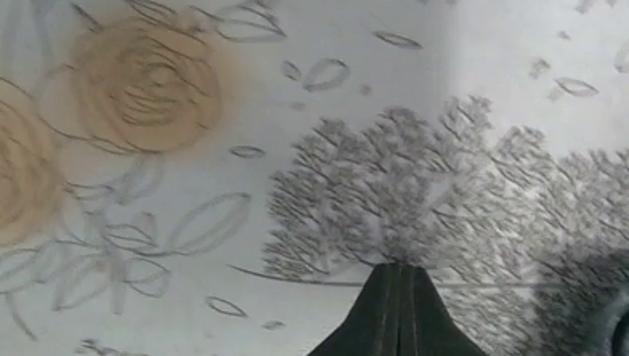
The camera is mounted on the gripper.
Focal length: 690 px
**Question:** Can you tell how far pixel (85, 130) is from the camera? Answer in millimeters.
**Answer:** Approximately 139mm.

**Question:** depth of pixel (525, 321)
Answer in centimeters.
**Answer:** Approximately 15.5cm.

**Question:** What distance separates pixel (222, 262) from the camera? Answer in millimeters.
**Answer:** Approximately 150mm.

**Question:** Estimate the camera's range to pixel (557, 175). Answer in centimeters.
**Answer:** Approximately 13.9cm.

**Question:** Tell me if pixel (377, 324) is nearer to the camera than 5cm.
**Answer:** No.

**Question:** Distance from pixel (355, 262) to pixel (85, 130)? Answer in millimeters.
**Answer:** Approximately 60mm.

